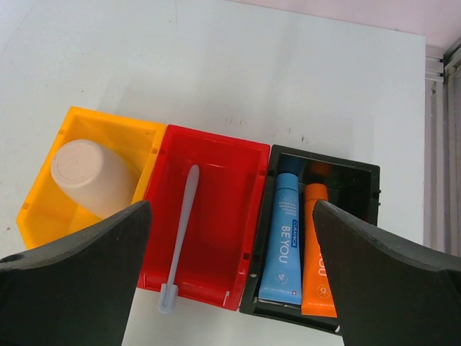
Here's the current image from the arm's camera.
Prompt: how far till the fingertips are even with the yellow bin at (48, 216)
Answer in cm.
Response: 8.3 cm or so.

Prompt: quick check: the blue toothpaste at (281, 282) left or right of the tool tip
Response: Right, that's it.

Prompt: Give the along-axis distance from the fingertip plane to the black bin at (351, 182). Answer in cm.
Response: Close to 12.4 cm.

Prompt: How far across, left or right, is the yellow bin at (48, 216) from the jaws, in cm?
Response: It comes to 21.1 cm left.

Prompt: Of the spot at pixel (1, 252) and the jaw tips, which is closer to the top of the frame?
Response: The jaw tips are closer to the top edge than the spot at pixel (1, 252).

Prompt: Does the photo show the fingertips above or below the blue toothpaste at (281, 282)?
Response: In the photo, the fingertips are above the blue toothpaste at (281, 282).

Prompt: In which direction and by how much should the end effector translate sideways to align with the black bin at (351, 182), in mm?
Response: Maybe 141 mm right.

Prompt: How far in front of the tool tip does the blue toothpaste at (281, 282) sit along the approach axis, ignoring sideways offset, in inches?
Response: About 0.7 in.

